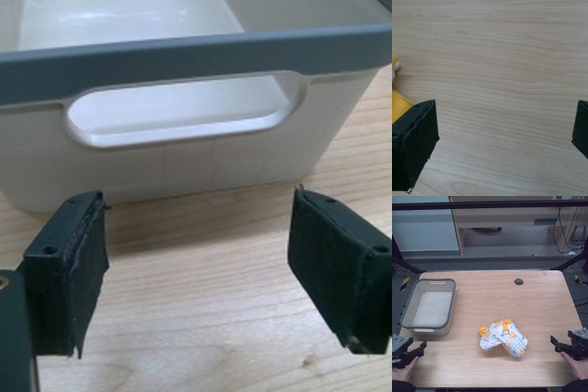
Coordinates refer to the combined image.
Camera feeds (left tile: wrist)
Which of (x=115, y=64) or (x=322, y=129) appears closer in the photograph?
(x=115, y=64)

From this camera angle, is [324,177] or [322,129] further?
[324,177]

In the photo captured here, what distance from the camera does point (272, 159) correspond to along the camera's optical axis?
0.574ft

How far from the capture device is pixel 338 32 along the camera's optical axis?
0.393 feet

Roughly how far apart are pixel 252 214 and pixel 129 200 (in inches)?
2.48

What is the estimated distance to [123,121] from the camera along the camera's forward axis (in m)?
0.218

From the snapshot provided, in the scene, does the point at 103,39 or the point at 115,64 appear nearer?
the point at 115,64

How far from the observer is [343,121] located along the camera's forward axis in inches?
6.61

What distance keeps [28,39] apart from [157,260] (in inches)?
8.46

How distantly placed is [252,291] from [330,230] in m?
0.084

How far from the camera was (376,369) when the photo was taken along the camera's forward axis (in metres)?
0.144

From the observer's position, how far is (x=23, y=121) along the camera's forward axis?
0.114 m

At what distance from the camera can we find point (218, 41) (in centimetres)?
10.9

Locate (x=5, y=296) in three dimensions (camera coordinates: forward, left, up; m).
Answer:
(0.059, 0.033, -0.018)

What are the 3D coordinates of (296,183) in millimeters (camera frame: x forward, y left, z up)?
(202, -55, 7)

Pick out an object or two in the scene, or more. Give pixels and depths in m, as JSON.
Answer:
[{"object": "bin", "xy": [18, 154], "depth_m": 0.128}]

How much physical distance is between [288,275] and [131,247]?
0.074 meters

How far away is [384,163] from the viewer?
0.714 feet
